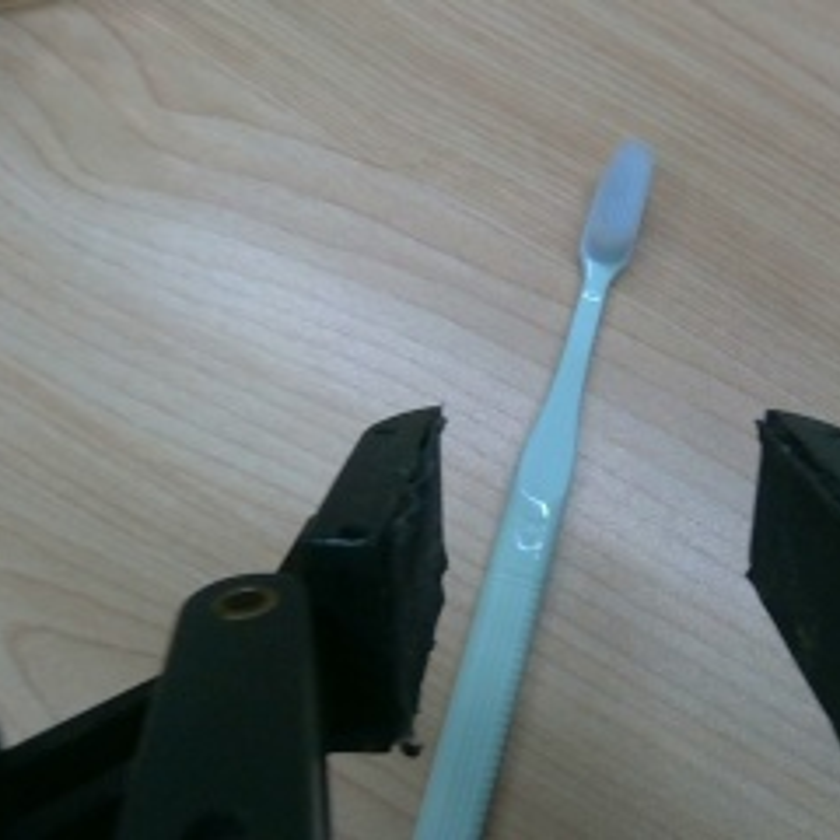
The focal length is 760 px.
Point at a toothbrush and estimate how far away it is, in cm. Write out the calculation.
Pixel: (470, 743)
Edge pixels: (511, 486), (566, 500)
Apparent size = sqrt((566 - 511)^2 + (500 - 486)^2) = 57 px
Actual size ≈ 1.2 cm
Depth = focal length * actual size / apparent size = 760 * 1.2 / 57 = 16.0 cm
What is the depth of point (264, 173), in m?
0.18
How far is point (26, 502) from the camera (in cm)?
16.1
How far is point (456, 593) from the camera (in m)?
0.16
